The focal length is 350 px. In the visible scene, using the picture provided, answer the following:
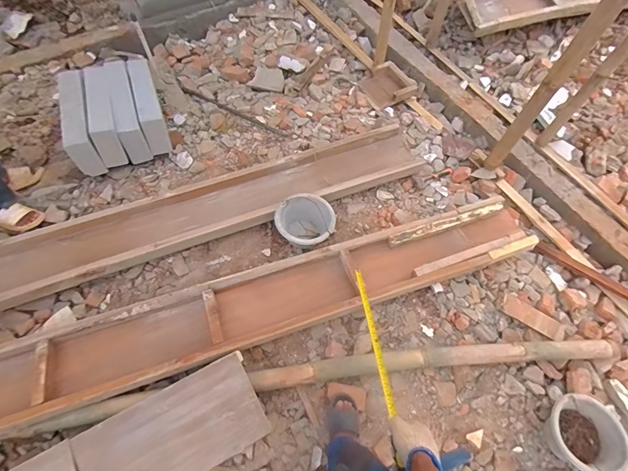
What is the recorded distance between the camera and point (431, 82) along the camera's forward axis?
2.158 m

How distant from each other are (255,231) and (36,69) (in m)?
1.501

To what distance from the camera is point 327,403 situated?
4.430 feet

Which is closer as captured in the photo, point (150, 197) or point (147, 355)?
point (147, 355)

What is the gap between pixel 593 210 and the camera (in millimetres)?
1764

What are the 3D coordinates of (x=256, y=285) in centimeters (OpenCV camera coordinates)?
(-23.5, 20.8, 147.8)

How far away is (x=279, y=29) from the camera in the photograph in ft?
7.934

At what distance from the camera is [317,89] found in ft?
7.232

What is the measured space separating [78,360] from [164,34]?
2.018 meters

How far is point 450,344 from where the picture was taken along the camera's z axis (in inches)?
57.45

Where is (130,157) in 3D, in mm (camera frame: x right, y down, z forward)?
(-858, -365, 1688)

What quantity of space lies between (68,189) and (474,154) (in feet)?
6.718

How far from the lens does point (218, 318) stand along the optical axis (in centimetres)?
137.7

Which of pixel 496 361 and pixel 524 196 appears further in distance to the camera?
pixel 524 196

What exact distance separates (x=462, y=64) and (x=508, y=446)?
218.0 cm

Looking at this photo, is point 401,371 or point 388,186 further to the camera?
point 388,186

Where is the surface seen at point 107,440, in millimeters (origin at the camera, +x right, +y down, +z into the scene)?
(-640, 635, 1132)

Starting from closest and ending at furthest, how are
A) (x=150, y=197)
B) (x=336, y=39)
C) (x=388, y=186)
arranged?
(x=150, y=197) → (x=388, y=186) → (x=336, y=39)

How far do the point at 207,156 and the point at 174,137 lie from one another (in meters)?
0.199

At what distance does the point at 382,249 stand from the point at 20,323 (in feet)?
4.784

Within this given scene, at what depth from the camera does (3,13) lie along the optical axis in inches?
80.63

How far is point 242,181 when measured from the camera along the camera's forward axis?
173.2cm

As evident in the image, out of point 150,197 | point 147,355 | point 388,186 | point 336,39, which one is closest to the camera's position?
point 147,355
